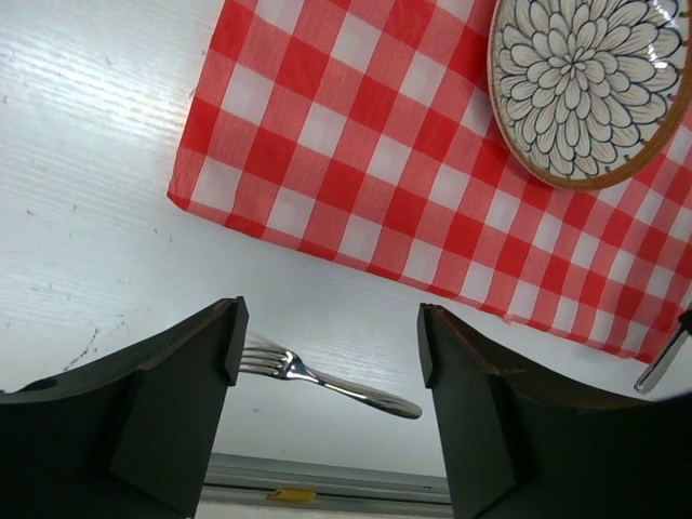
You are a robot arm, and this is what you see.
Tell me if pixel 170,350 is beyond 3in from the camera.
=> yes
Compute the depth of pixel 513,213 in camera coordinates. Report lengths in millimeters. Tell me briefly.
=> The z-distance from the camera to pixel 513,213 is 368mm.
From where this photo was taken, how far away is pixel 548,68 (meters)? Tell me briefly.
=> From where the picture was taken, pixel 548,68 is about 0.342m away.
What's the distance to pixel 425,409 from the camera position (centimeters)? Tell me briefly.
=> Pixel 425,409 appears at a camera distance of 41.0cm.
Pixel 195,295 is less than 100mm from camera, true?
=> no
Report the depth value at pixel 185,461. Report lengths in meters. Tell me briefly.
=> The distance from the camera to pixel 185,461 is 0.104m.
